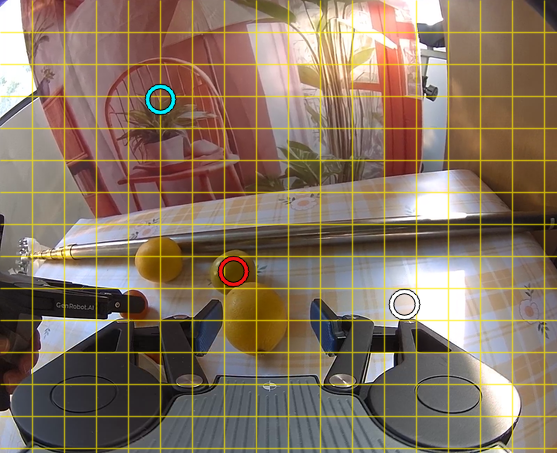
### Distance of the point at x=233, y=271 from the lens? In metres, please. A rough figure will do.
about 0.25 m

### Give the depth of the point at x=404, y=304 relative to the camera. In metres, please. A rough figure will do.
about 0.22 m

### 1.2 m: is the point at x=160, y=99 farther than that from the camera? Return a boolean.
false

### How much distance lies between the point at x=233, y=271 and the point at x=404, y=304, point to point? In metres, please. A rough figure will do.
about 0.17 m

